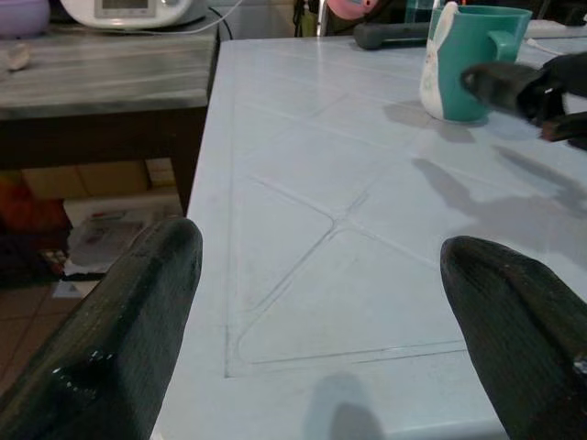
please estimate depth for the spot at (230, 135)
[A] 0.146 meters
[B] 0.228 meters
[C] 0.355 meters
C
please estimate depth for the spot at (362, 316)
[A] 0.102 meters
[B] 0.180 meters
B
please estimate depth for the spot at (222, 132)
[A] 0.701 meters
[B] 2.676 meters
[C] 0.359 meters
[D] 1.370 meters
C
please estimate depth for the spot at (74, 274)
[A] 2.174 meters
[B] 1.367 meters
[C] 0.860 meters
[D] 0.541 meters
C
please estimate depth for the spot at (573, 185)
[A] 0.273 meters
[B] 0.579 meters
A
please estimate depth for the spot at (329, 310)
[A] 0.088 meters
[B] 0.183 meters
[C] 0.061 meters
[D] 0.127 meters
B
